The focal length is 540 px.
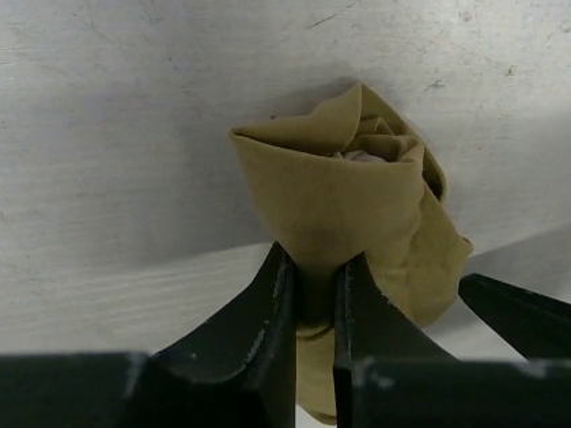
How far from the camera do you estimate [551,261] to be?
0.215m

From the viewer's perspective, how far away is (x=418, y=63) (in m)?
0.136

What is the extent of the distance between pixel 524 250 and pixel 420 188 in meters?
0.093

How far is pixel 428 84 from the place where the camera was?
14.1 centimetres

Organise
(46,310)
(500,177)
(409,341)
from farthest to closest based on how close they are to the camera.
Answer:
(500,177)
(46,310)
(409,341)

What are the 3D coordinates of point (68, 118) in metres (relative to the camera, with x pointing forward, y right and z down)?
(0.120, -0.047, -0.021)

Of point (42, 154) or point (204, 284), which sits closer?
point (42, 154)

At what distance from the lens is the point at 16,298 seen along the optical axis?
14.6 centimetres

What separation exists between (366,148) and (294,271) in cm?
3.6

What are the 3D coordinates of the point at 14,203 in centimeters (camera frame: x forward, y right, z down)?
(12.9, -6.2, -0.3)

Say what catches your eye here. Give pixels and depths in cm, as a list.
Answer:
- tan underwear [345, 200]: 12.1 cm
- desk [116, 22]: 11.0 cm

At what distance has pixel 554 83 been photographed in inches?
6.05

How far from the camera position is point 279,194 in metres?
0.123

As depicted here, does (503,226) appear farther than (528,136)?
Yes

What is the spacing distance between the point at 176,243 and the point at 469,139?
9.2 cm

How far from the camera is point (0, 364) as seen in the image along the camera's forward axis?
3.6 cm

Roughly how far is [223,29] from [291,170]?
0.034 metres

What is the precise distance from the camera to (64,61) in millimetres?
112
